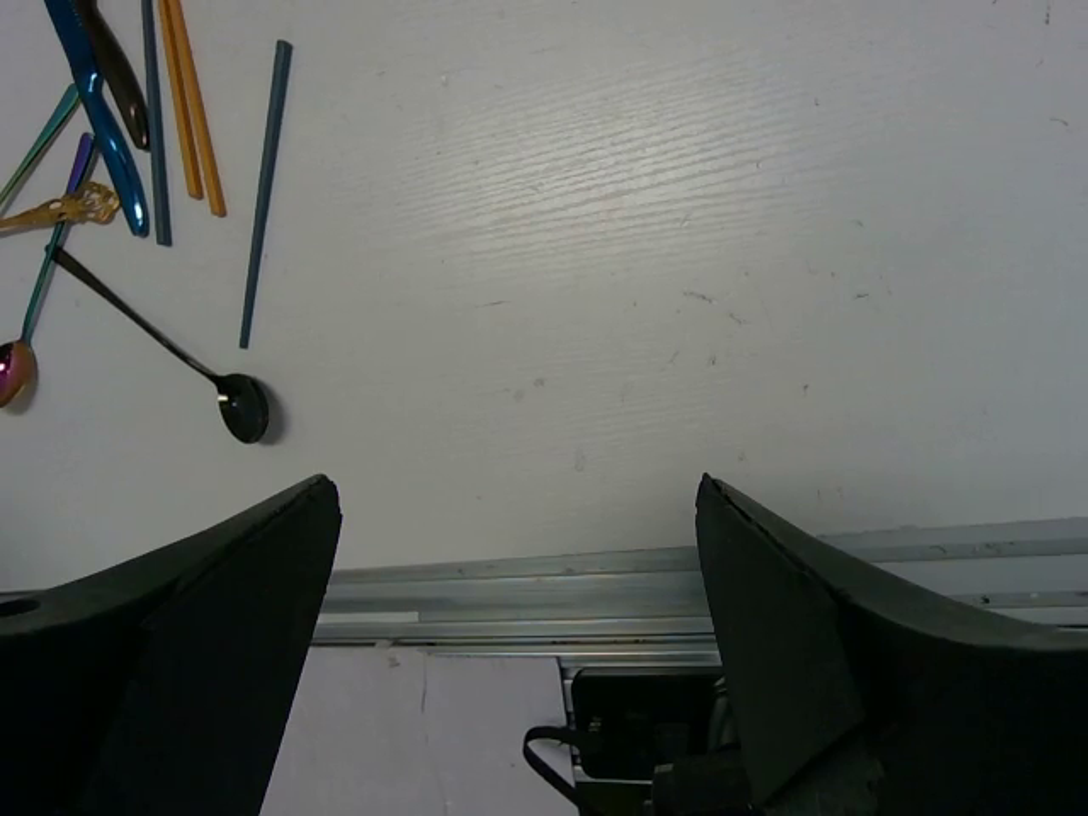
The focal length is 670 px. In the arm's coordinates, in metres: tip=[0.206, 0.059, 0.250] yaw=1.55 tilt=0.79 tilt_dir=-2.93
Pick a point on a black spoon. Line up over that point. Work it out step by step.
Black spoon: at (242, 405)
Spot straight below the gripper: (631, 396)
Offset right in the picture ≈ -0.243 m
Offset up in the picture ≈ -0.010 m
Picture right, in the arm's axes = (cos(yaw), sin(yaw)) = (cos(1.55), sin(1.55)) = (0.021, 1.000)
Picture up, in the arm's axes = (-sin(yaw), cos(yaw)) = (-1.000, 0.021)
Move = offset right · picture right + offset up · picture up = -0.243 · (0.021, 1.000) + (-0.010) · (-1.000, 0.021) = (0.005, -0.243) m
New position = tip + move = (0.206, 0.059) + (0.005, -0.243) = (0.211, -0.184) m
Length of the move = √(0.005² + (-0.243)²) = 0.243 m
Already lined up (within 0.02 m)? 0.243 ≥ 0.02, so no
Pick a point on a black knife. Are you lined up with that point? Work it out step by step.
Black knife: at (118, 68)
Spot straight below the gripper: (631, 396)
Offset right in the picture ≈ -0.327 m
Offset up in the picture ≈ 0.201 m
Picture right, in the arm's axes = (cos(yaw), sin(yaw)) = (cos(1.55), sin(1.55)) = (0.021, 1.000)
Picture up, in the arm's axes = (-sin(yaw), cos(yaw)) = (-1.000, 0.021)
Move = offset right · picture right + offset up · picture up = -0.327 · (0.021, 1.000) + 0.201 · (-1.000, 0.021) = (-0.208, -0.323) m
New position = tip + move = (0.206, 0.059) + (-0.208, -0.323) = (-0.002, -0.264) m
Length of the move = √((-0.208)² + (-0.323)²) = 0.384 m
Lined up (within 0.02 m)? 0.384 ≥ 0.02, so no
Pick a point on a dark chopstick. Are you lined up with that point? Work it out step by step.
Dark chopstick: at (266, 187)
Spot straight below the gripper: (631, 396)
Offset right in the picture ≈ -0.227 m
Offset up in the picture ≈ 0.124 m
Picture right, in the arm's axes = (cos(yaw), sin(yaw)) = (cos(1.55), sin(1.55)) = (0.021, 1.000)
Picture up, in the arm's axes = (-sin(yaw), cos(yaw)) = (-1.000, 0.021)
Move = offset right · picture right + offset up · picture up = -0.227 · (0.021, 1.000) + 0.124 · (-1.000, 0.021) = (-0.129, -0.224) m
New position = tip + move = (0.206, 0.059) + (-0.129, -0.224) = (0.077, -0.165) m
Length of the move = √((-0.129)² + (-0.224)²) = 0.258 m
Lined up (within 0.02 m)? 0.258 ≥ 0.02, so no
